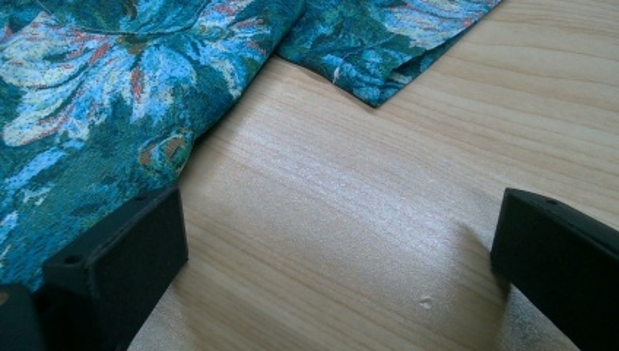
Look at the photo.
For this image, determine the depth of pixel (408, 259).
A. 23.3 centimeters
B. 14.9 centimeters
C. 9.5 centimeters
C
Which lies at a shorter distance from the camera: pixel (317, 312) or pixel (92, 106)?
A. pixel (92, 106)
B. pixel (317, 312)
B
Work out how far pixel (495, 19) is from the camera's viewpoint.
A. 9.1 centimeters
B. 5.8 centimeters
C. 3.6 centimeters
D. 14.4 centimeters
D
camera to pixel (453, 230) distance pls
A. 9.9 centimeters
B. 3.1 centimeters
C. 5.5 centimeters
D. 17.8 centimeters
A
